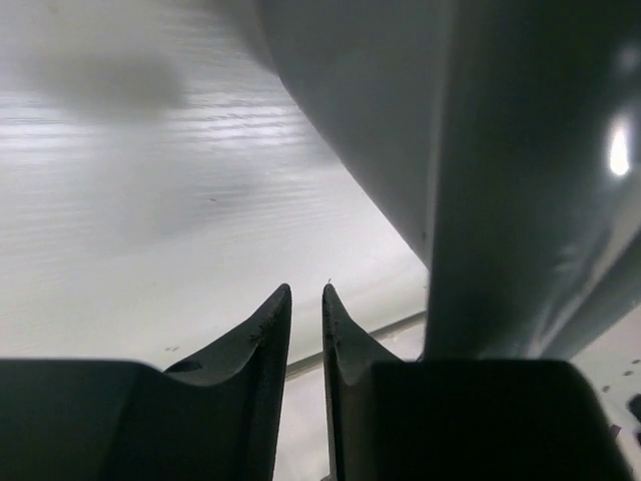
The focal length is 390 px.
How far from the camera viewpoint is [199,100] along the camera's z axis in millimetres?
158

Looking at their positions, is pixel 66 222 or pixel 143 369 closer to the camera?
pixel 143 369

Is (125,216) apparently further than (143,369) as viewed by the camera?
Yes

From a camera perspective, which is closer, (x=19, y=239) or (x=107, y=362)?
(x=107, y=362)

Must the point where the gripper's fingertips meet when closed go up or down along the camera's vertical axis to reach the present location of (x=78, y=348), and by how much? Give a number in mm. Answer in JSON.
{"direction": "down", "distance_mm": 40}

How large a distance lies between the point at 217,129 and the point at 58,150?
6.0cm

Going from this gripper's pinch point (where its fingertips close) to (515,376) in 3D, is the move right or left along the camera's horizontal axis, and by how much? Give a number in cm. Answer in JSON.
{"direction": "right", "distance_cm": 2.3}

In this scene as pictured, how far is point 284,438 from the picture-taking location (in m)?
0.49

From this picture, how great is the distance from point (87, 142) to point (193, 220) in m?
0.06

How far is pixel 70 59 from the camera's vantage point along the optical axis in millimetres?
126

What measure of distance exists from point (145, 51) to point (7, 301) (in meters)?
0.12

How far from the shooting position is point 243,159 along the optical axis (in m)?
0.19

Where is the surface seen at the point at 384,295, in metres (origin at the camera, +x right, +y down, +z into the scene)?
(0.060, 0.048, 0.374)

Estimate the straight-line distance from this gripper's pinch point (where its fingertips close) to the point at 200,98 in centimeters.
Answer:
8.7

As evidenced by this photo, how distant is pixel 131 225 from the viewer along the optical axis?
0.588 feet

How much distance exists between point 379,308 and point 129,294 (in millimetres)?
246

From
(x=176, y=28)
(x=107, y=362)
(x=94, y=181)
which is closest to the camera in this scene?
(x=107, y=362)

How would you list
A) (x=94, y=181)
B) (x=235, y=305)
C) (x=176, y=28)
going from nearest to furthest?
(x=176, y=28)
(x=94, y=181)
(x=235, y=305)

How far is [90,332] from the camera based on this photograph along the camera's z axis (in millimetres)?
208

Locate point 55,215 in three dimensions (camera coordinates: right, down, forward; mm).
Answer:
(-107, -11, 157)

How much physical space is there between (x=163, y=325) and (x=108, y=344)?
3.1cm

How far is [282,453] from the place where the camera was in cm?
52.3

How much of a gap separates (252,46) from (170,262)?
0.374ft

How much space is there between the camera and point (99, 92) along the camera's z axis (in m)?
0.14

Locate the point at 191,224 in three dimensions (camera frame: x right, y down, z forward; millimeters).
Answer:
(-65, -10, 197)

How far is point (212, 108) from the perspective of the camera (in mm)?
163

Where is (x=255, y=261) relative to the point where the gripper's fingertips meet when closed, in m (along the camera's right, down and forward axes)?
(-0.034, -0.006, 0.093)
